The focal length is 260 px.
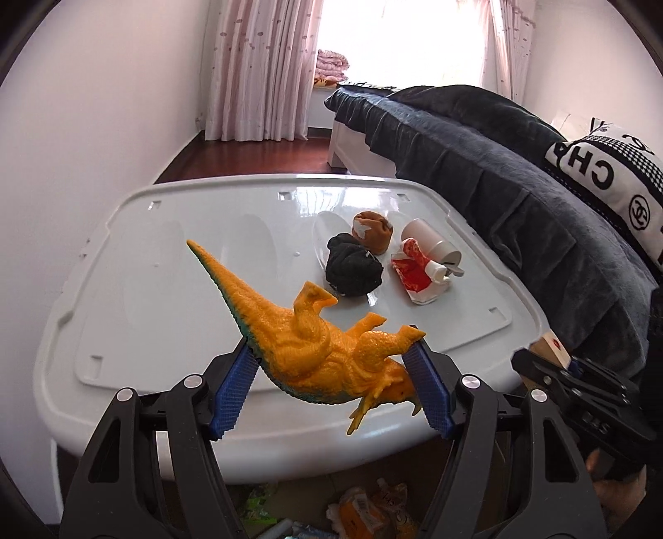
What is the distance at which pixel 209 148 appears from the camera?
1593 millimetres

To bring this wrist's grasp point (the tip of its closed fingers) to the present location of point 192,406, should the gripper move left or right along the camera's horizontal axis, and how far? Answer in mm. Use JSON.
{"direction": "left", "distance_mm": 43}

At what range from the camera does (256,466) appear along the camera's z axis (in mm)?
130

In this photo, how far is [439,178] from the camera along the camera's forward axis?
1.694 feet

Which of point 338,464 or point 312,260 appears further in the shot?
point 312,260

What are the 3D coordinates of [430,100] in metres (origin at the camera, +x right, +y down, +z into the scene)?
(0.309, -0.541, 0.638)

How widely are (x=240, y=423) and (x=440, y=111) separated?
2.900ft

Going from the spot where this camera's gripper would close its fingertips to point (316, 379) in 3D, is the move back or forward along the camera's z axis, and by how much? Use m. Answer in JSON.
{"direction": "back", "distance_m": 0.040}

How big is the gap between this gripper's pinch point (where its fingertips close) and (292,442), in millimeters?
91

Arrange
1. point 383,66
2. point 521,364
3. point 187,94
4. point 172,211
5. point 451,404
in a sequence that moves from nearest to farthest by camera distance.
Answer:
point 451,404
point 521,364
point 172,211
point 187,94
point 383,66

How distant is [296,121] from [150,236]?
183.9 centimetres

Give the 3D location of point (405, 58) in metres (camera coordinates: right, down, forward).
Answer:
(0.660, -1.932, 1.660)

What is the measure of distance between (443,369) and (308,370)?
0.050m

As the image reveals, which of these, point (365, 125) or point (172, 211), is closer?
point (172, 211)

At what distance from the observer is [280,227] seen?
34.0cm

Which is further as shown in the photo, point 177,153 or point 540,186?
point 177,153

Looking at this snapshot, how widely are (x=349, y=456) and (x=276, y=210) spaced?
33.0 centimetres

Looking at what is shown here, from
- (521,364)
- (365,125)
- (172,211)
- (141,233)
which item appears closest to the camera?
(521,364)

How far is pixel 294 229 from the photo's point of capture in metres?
0.339

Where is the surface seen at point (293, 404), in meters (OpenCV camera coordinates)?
(-0.030, 0.102, 0.174)

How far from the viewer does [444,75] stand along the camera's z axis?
1.815 m

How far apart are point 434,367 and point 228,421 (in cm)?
7.5

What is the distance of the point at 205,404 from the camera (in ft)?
0.218

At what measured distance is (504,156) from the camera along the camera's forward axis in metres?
0.385

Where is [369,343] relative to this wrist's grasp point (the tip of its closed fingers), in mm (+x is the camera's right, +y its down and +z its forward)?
(14, -6, -33)

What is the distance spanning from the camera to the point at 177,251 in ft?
0.899

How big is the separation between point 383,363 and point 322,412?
0.344 ft
